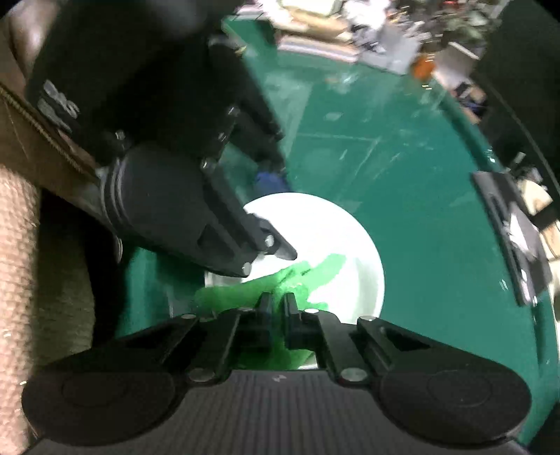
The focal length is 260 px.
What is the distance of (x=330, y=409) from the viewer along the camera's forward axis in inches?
1.69

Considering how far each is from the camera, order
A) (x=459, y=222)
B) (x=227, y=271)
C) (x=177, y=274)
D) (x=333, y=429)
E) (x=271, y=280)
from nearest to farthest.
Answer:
1. (x=333, y=429)
2. (x=227, y=271)
3. (x=271, y=280)
4. (x=177, y=274)
5. (x=459, y=222)

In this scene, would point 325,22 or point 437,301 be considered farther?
point 325,22

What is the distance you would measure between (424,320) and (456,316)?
0.051 m

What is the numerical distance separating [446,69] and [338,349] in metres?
1.968

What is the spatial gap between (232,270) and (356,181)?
0.184 meters

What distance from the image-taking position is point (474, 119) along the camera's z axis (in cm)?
123.7

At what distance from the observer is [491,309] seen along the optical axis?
0.750ft

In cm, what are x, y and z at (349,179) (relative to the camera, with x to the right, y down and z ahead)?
(7.8, -6.2, 26.4)

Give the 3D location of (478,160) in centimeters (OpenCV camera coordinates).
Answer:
(36.7, -14.1, 35.0)

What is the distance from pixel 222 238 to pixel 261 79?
30.0cm

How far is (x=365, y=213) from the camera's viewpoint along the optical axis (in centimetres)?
24.9

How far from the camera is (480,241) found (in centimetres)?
26.7

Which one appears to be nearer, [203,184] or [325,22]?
[203,184]

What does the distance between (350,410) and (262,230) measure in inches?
4.75

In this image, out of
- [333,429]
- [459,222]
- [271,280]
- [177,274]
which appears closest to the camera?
[333,429]

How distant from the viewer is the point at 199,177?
0.105m

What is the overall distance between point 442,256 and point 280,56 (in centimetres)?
39.2

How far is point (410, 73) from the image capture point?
1.455 feet

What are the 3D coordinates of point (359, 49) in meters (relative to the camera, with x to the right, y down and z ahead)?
(0.157, -0.355, 0.378)

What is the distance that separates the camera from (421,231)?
25.3cm

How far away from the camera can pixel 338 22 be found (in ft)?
1.165

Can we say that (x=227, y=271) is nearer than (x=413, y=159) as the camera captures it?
Yes
